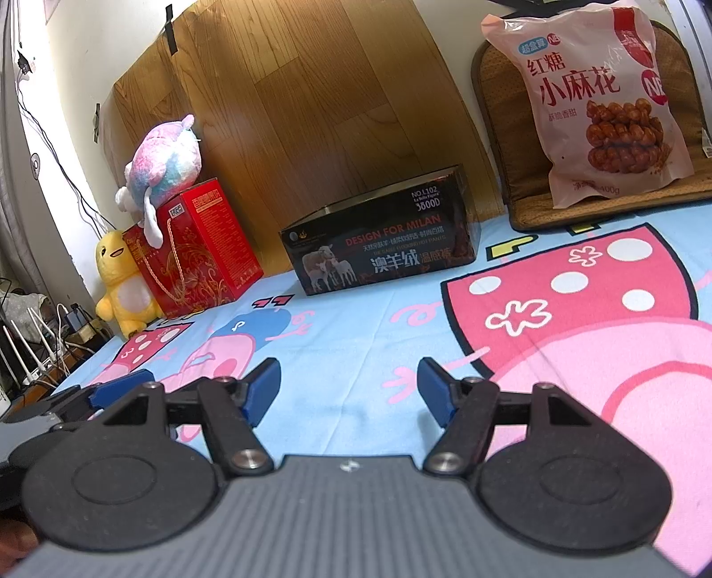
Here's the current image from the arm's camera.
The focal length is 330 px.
Quick one: the spot at pixel (250, 27) or the spot at pixel (504, 20), which is farther out from the camera? Answer in a sentence.
As for the spot at pixel (504, 20) and the spot at pixel (250, 27), the farther away is the spot at pixel (250, 27).
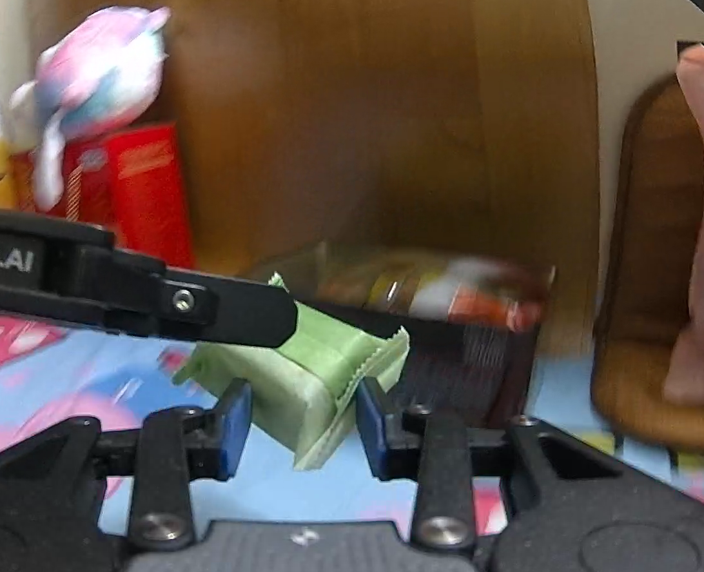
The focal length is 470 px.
Quick one: the spot at pixel (495, 240) or the spot at pixel (699, 239), which is farther out from the camera? Answer in a sentence.
As for the spot at pixel (699, 239) and the spot at pixel (495, 240), the farther away is the spot at pixel (495, 240).
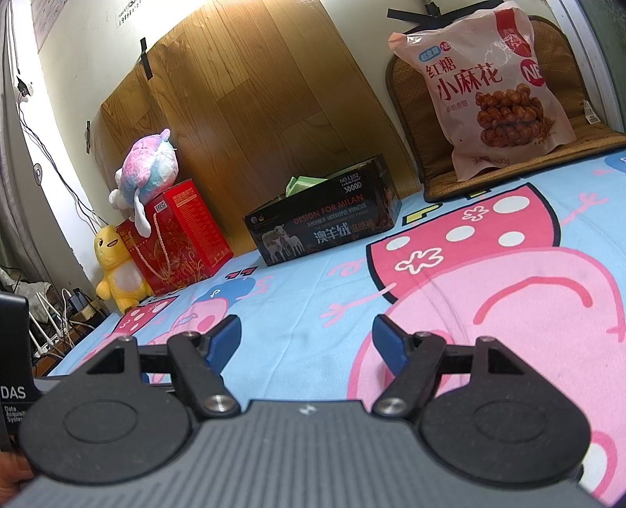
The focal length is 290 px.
Quick one: the spot at pixel (418, 363) or the spot at pixel (125, 169), which is farther out from the camera? Answer in a sentence.
As for the spot at pixel (125, 169) and the spot at pixel (418, 363), the farther away is the spot at pixel (125, 169).
